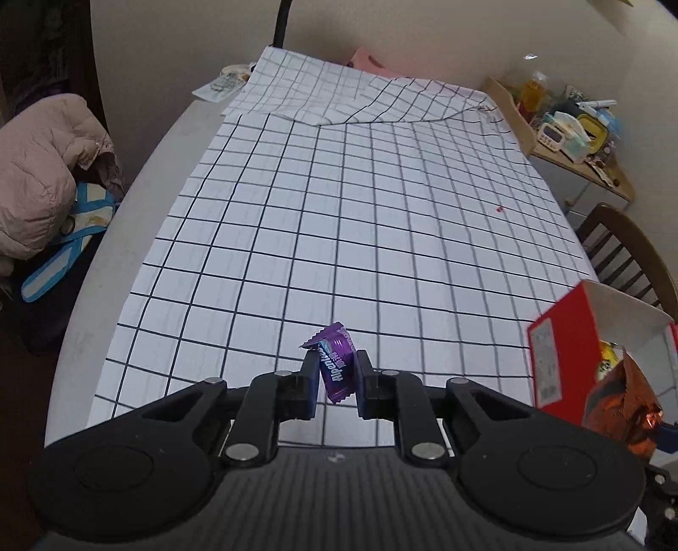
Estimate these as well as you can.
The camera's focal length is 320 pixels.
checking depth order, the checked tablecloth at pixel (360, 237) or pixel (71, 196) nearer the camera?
checked tablecloth at pixel (360, 237)

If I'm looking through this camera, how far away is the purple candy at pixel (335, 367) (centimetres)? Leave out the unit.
13.4

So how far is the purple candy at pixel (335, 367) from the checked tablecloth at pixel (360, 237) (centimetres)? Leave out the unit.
27.1

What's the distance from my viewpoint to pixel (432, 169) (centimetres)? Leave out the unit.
51.6

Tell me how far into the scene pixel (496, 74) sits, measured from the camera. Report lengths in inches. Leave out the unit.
29.6

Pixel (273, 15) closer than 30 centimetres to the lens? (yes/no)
no

